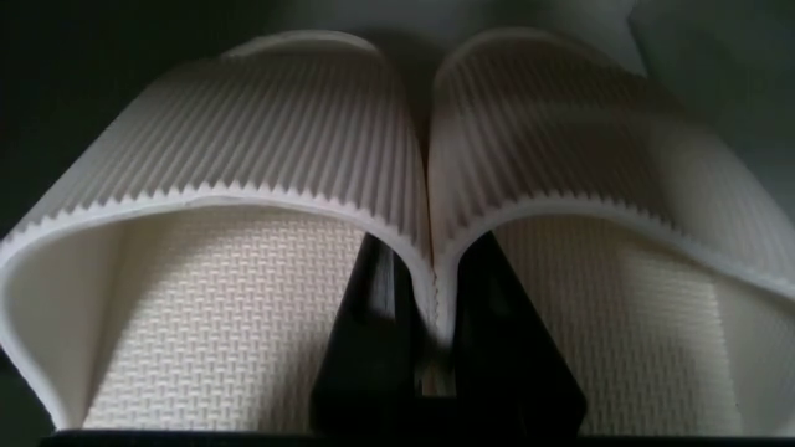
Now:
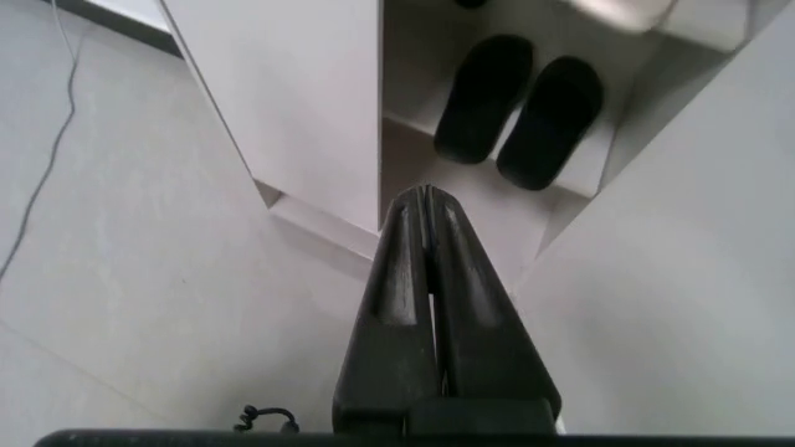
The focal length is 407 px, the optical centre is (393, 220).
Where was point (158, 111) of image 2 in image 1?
out of view
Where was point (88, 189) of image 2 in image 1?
out of view
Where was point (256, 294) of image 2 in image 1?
out of view
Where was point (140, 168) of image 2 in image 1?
out of view
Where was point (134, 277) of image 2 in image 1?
out of view
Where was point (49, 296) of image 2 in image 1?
out of view
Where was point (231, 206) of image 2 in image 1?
out of view
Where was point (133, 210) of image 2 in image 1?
out of view
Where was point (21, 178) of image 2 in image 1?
out of view
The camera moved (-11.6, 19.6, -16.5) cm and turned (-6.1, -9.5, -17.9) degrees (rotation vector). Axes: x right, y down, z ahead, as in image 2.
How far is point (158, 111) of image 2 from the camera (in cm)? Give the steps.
Same point in image 1: out of view, so can't triangulate
Depth by eye ~ 100.6 cm
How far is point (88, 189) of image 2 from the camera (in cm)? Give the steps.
Same point in image 1: out of view, so can't triangulate
Depth by eye ~ 91.6 cm
